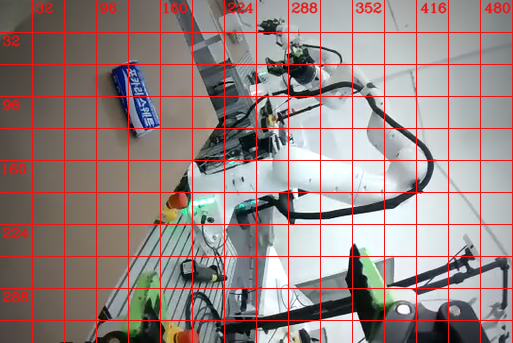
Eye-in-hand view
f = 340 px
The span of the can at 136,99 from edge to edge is 5.3 centimeters.
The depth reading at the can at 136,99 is 57.5 centimeters.
